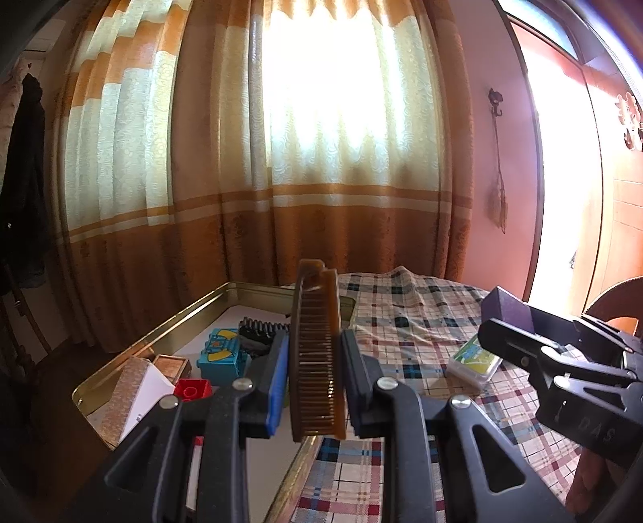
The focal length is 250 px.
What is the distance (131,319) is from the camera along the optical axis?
2.992 ft

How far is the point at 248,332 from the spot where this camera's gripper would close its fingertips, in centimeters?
12.1

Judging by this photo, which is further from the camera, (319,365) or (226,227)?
(226,227)

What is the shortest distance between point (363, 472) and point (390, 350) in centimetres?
16.8

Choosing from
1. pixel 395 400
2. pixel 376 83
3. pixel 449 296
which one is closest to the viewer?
pixel 395 400

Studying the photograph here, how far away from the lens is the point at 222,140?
656 mm

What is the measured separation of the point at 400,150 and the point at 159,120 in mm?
851

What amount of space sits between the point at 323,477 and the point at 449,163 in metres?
0.758

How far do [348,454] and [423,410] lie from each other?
135 millimetres

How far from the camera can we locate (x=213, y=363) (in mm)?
207

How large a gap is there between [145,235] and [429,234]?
3.297 feet

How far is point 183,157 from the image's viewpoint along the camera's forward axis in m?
0.590

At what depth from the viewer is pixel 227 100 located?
24.13 inches

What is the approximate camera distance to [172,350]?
249 mm

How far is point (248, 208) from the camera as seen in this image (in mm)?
730

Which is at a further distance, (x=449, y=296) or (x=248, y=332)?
(x=449, y=296)

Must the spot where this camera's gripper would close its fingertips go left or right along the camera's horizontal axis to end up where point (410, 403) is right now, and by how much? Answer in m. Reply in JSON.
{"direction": "right", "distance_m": 0.030}

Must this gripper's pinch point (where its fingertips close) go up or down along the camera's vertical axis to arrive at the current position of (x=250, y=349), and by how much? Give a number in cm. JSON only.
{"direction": "down", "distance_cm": 3.9}

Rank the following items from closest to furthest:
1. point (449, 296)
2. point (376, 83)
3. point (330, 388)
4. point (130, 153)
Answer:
point (330, 388)
point (449, 296)
point (376, 83)
point (130, 153)

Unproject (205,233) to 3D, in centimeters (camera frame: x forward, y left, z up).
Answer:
(70.0, 33.7, 12.8)

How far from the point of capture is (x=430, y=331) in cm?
31.5

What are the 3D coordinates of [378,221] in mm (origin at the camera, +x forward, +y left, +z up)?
(692, -187, 159)

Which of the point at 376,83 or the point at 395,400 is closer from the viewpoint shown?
the point at 395,400

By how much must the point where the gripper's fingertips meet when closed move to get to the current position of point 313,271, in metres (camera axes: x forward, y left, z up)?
(0.010, 0.000, 0.037)

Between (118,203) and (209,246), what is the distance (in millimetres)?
499

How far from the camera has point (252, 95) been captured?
1.933 feet

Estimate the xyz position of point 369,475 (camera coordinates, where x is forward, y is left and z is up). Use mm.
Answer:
(136, -42, -151)
